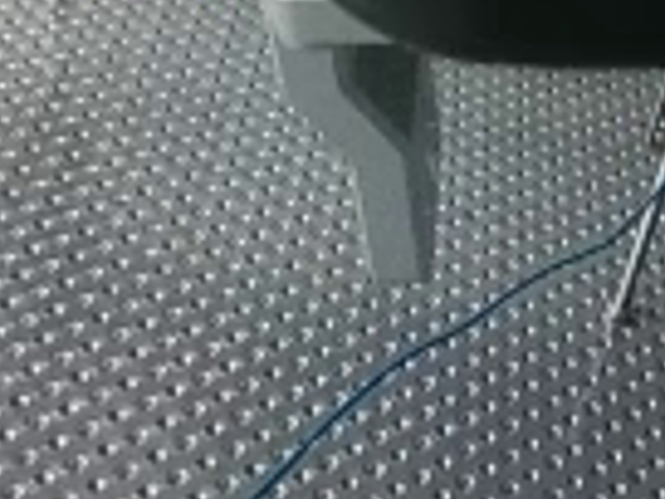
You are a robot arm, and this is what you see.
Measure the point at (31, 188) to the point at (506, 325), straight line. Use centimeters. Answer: About 24.5 centimeters, straight-line.
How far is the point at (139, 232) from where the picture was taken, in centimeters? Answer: Depth: 75.6 centimeters.
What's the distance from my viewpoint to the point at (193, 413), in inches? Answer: Close to 26.1 inches.
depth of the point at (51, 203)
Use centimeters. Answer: It's 76.4 centimeters away.
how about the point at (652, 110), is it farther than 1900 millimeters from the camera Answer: No.
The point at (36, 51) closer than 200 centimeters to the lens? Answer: Yes.
